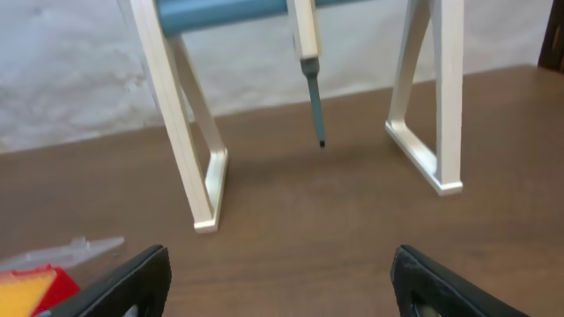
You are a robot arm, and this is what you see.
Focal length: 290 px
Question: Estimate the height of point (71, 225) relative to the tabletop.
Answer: approx. 0mm

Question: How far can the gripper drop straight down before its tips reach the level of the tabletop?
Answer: approx. 165mm

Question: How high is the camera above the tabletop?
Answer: approx. 245mm

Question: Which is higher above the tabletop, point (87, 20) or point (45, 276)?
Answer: point (87, 20)

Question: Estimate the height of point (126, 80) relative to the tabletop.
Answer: approx. 107mm

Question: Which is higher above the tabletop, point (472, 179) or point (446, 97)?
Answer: point (446, 97)

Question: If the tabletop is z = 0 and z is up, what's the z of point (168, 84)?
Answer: approx. 167mm

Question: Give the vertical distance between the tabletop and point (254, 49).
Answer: approx. 120mm

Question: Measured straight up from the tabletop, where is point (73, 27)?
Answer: approx. 214mm

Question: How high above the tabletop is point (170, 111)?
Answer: approx. 142mm

